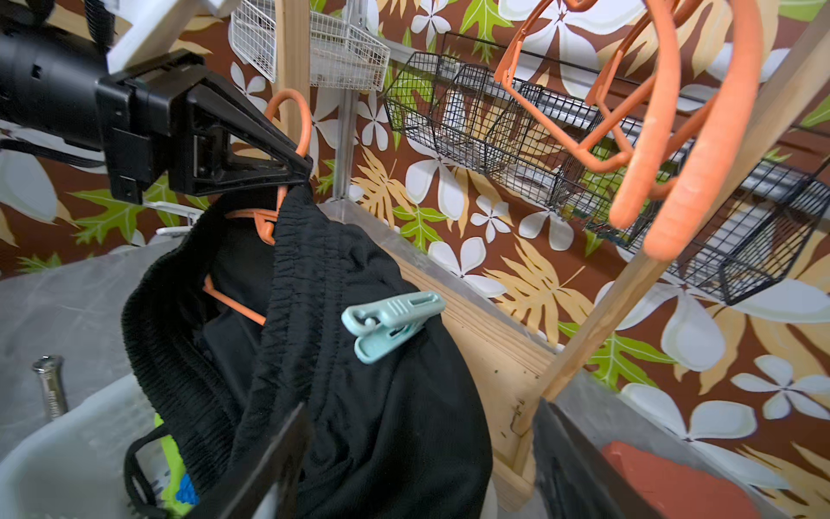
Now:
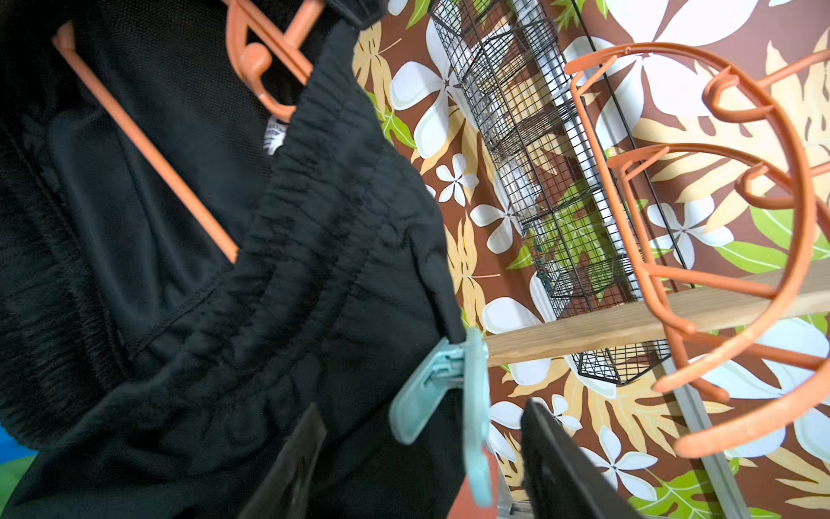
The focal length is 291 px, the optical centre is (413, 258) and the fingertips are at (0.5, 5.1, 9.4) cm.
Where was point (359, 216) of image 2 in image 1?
[326, 264]
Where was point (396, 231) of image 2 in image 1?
[349, 260]
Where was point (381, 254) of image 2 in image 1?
[348, 278]
